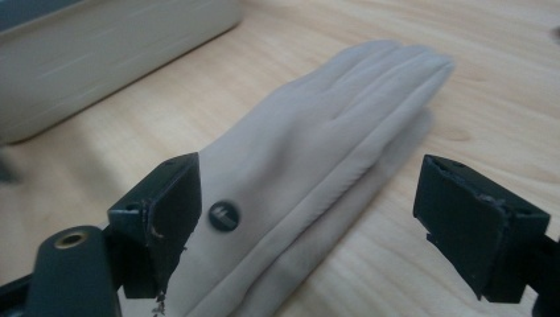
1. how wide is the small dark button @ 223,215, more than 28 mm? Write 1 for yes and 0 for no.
0
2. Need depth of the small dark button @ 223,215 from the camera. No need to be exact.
13 cm.
